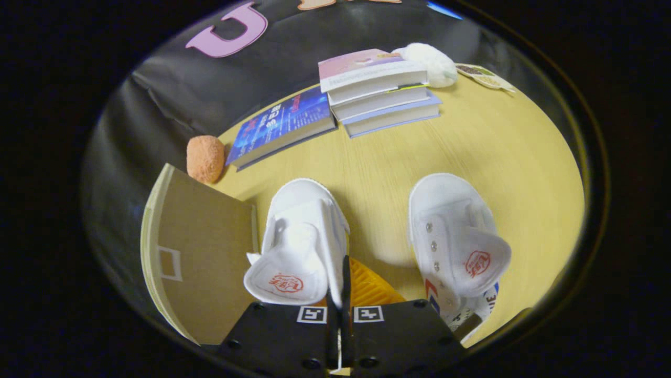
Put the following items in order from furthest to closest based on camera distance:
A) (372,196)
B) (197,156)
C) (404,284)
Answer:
(197,156), (372,196), (404,284)

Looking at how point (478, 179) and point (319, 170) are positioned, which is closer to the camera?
point (478, 179)

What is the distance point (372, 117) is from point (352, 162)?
8.6cm

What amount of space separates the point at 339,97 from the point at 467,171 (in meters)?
0.209

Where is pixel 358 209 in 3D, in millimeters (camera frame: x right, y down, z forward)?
(23, 20, 208)

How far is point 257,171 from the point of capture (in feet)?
1.050

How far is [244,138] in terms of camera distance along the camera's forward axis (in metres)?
0.344

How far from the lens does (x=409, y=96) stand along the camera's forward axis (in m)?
0.203

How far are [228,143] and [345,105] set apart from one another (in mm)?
460

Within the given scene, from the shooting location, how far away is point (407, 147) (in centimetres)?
22.5

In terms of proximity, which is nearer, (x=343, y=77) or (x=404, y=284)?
(x=404, y=284)

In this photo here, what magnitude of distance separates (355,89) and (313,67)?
0.436 metres

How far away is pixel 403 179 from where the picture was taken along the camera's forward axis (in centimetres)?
20.7

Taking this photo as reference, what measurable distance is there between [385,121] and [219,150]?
16.32 inches

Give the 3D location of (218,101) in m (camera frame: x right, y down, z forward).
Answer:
(-0.489, -0.436, 0.454)

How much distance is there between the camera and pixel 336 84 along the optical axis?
0.647 ft

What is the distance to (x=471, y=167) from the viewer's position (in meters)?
0.176

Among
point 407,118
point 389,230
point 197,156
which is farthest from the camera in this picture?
point 197,156

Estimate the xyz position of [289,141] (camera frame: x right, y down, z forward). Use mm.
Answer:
(-97, -118, 302)

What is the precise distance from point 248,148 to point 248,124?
137 mm

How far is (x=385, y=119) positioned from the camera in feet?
0.786

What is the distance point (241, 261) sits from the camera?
0.661 feet

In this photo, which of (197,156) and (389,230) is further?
(197,156)
